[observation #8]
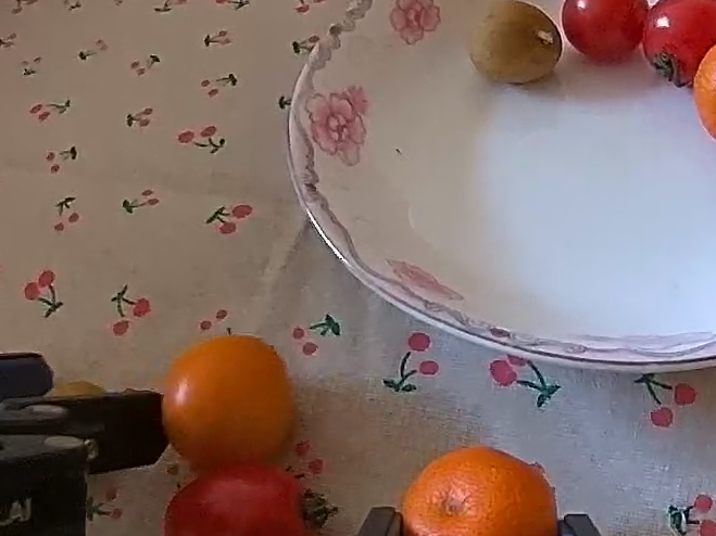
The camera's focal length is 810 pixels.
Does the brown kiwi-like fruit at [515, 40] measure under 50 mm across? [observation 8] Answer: Yes
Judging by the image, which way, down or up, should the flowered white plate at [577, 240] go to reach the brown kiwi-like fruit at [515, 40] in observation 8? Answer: Up
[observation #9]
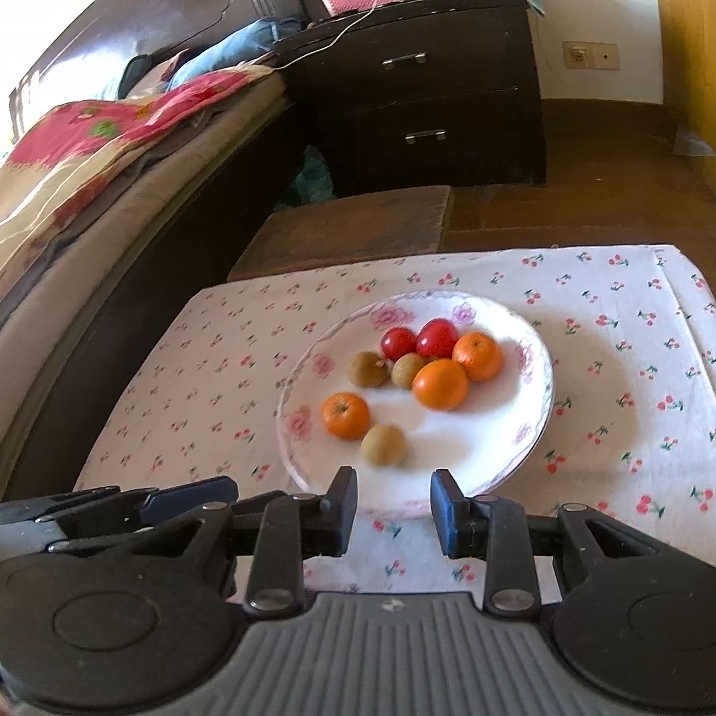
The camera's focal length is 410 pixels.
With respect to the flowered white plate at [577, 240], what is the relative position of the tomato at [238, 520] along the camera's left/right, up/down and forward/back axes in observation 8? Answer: 82 mm to the left / 69 mm down / 49 mm back
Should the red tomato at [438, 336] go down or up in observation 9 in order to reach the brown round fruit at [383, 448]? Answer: Down
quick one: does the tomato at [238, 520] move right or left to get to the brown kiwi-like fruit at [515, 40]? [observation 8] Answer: Right
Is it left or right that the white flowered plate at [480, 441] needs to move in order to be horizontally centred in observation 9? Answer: Left
